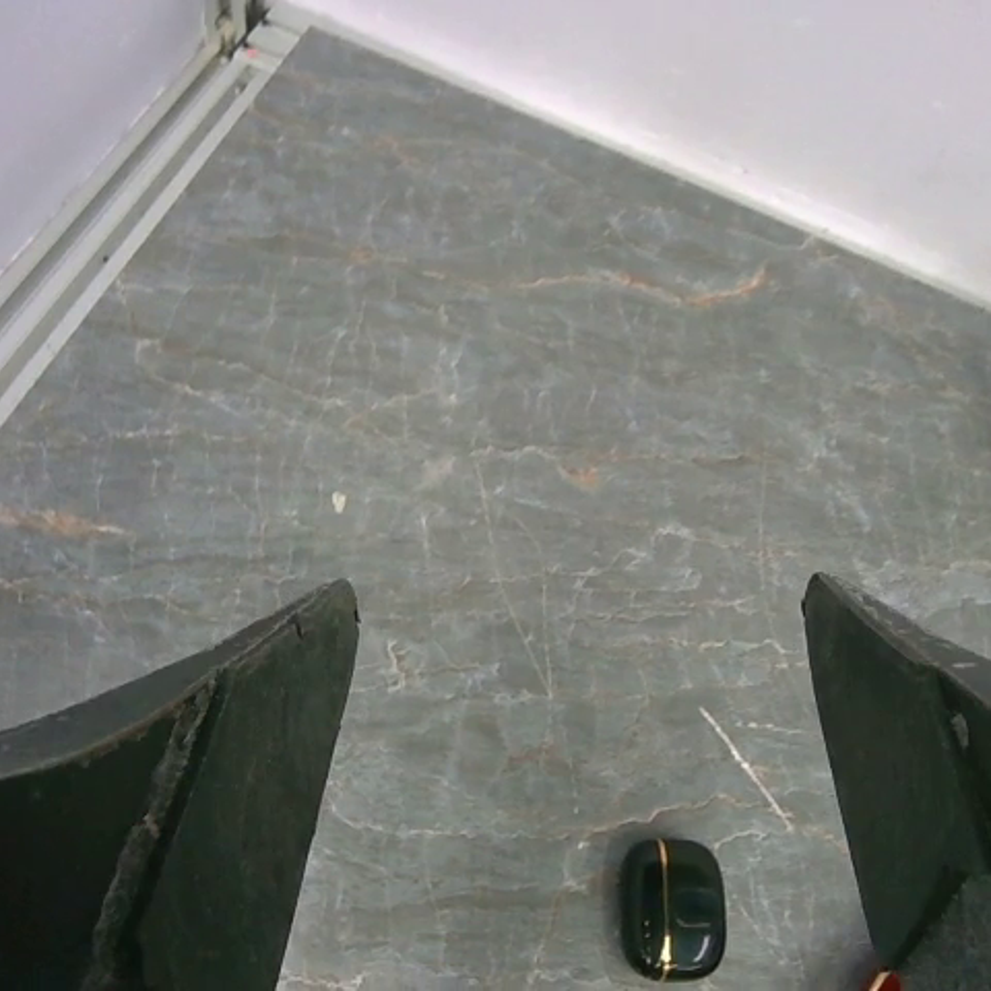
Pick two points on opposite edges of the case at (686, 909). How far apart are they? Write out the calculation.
Physical size ≈ 4.3 cm
Endpoints: (620, 909), (725, 909)
Size in the image = 725 − 620 = 105 px
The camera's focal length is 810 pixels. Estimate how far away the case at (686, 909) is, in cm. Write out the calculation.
Depth = focal length × physical size ÷ size in the image = 810 × 4.3 ÷ 105 = 33.2 cm
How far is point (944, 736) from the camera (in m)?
0.092
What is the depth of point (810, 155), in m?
0.573
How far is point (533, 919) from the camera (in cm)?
32.8
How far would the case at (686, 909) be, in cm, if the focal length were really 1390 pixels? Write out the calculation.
Depth = focal length × physical size ÷ size in the image = 1390 × 4.3 ÷ 105 = 56.9 cm
